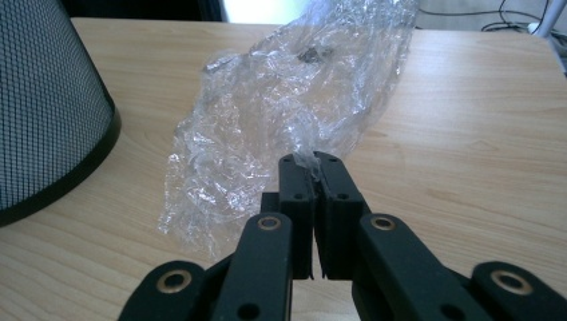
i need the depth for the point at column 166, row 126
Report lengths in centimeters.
30.1 cm

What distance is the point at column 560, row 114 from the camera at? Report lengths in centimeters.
24.7 cm

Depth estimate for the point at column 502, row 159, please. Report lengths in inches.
8.7 in

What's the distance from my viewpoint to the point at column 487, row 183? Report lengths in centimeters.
20.8 cm

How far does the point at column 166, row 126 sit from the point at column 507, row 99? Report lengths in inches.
13.0 in

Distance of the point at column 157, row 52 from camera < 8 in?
No

